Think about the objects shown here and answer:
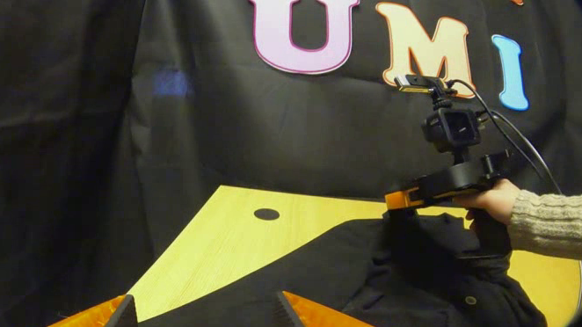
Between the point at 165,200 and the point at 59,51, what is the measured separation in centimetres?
59.5

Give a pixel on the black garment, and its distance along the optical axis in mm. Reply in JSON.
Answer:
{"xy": [261, 294], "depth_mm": 300}

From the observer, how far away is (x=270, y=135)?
759mm

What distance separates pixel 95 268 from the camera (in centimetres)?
52.6

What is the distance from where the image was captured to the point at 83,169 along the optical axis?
0.484 metres

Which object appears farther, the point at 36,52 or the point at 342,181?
the point at 342,181

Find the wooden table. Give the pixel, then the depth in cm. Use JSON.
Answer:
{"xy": [208, 246], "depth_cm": 39.0}

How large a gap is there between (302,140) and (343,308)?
0.539 meters

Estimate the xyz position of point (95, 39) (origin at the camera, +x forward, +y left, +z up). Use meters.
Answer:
(0.459, 0.419, 0.335)

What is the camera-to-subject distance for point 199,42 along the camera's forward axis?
0.714 meters

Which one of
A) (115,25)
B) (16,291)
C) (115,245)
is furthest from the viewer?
(115,245)

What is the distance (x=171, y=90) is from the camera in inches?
29.11

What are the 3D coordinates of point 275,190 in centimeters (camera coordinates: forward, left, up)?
(79.6, 4.2, -8.7)

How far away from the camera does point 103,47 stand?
495 mm

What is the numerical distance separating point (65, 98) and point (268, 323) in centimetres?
57.0

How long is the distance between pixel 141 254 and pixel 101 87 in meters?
0.599

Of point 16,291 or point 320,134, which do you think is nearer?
point 16,291

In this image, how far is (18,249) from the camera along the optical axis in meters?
0.291

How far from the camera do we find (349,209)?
0.599 meters
